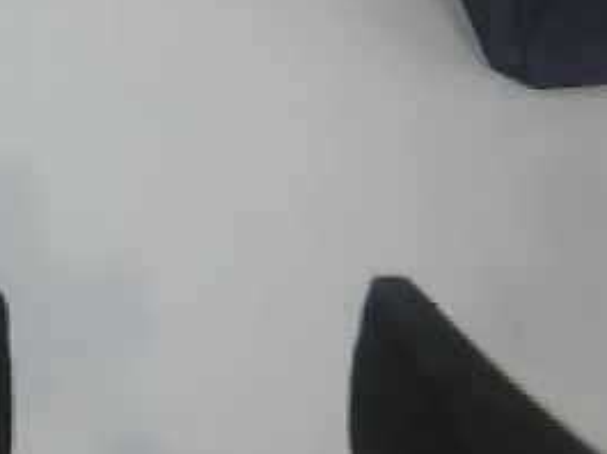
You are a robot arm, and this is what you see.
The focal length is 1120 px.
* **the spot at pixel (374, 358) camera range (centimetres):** 11
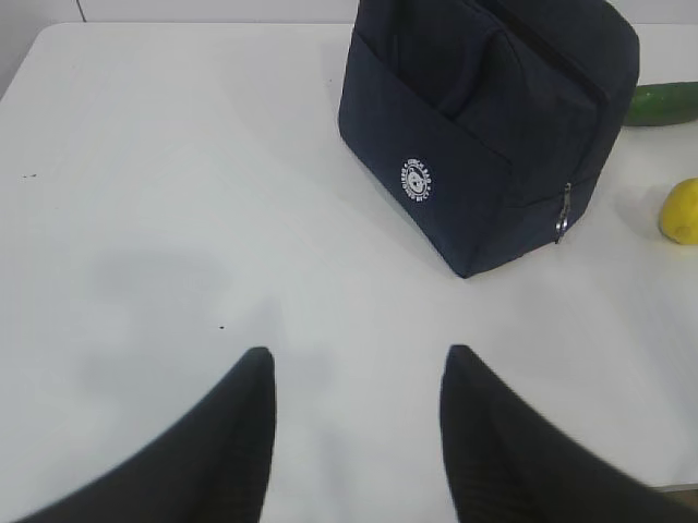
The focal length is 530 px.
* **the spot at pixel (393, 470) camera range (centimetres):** 34
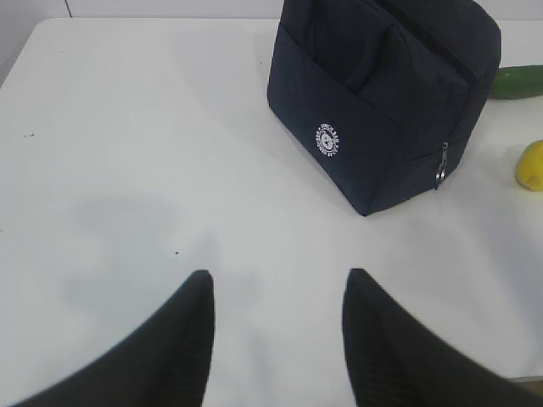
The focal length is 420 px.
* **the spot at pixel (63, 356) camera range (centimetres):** 34
